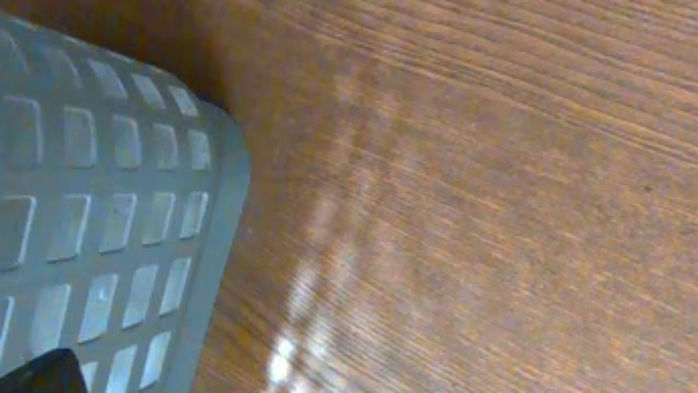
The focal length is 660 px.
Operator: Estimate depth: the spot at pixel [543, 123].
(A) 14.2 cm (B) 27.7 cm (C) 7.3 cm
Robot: (B) 27.7 cm
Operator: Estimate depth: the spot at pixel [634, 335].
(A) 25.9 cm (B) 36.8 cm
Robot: (A) 25.9 cm
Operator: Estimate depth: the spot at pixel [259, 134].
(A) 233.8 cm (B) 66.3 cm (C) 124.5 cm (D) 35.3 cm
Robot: (D) 35.3 cm
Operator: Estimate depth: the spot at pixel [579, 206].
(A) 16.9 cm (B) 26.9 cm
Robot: (B) 26.9 cm
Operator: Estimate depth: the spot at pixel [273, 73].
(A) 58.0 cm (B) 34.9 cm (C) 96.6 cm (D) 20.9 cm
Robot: (B) 34.9 cm
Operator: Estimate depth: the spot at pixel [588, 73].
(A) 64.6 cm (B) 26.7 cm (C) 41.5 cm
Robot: (B) 26.7 cm
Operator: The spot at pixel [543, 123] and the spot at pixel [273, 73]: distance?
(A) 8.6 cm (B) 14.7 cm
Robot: (B) 14.7 cm
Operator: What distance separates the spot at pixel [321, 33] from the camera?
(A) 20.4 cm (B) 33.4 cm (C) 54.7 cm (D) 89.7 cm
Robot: (B) 33.4 cm
